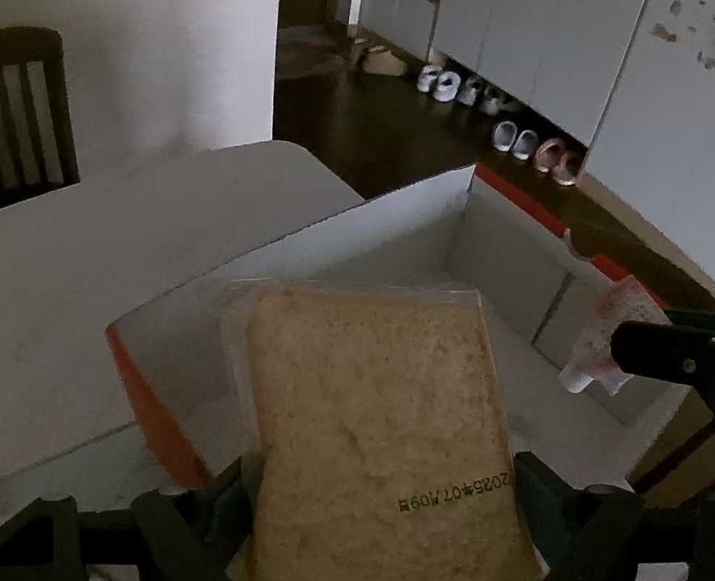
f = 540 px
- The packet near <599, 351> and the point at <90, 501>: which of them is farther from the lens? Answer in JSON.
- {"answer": "point at <90, 501>"}
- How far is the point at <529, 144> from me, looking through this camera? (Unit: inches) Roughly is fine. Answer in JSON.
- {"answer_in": 80}
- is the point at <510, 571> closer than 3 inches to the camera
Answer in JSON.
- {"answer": false}
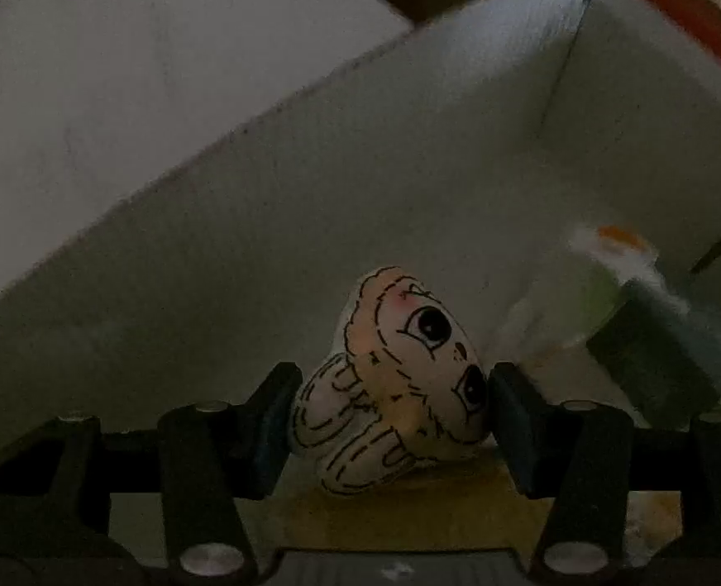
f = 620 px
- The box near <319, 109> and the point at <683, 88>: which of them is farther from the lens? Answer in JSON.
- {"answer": "point at <683, 88>"}
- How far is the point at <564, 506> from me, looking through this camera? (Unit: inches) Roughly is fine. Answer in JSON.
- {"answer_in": 3}
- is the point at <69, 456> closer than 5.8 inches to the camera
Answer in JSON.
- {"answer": true}
